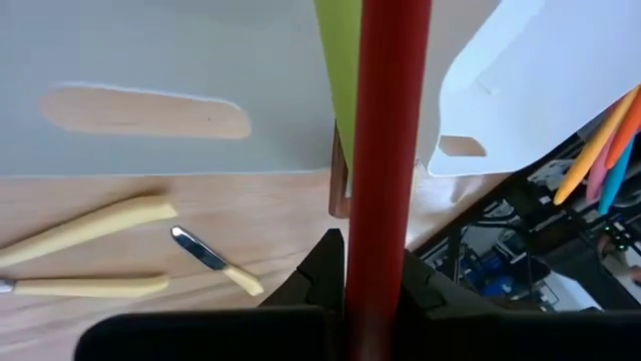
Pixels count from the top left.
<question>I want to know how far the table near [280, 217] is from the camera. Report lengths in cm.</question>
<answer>32.0 cm</answer>
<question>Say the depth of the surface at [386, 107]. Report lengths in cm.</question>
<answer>5.4 cm</answer>
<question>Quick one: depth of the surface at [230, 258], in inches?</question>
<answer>13.7 in</answer>
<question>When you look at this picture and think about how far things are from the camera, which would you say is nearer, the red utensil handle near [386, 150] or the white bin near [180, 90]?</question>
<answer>the red utensil handle</answer>
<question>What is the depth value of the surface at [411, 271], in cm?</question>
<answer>7.4 cm</answer>
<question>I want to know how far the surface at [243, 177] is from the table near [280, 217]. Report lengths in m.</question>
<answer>0.090 m</answer>
